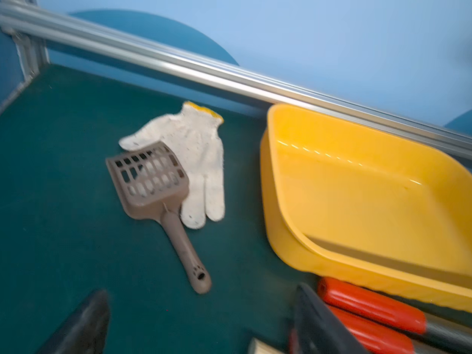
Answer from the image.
(1) What is the forward (approach-axis) distance from the jaw tips to the handle located at [198, 274], in cm?
Solution: 11.4
(2) What is the forward (approach-axis) distance from the jaw tips to the brown scoop, in cm?
Solution: 19.4
(3) What is the forward (approach-axis) distance from the jaw tips to the white glove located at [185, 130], in cm?
Solution: 30.1
(4) Can you confirm the jaws are lined up with the white glove to within 3 cm? (yes/no)
Solution: No.
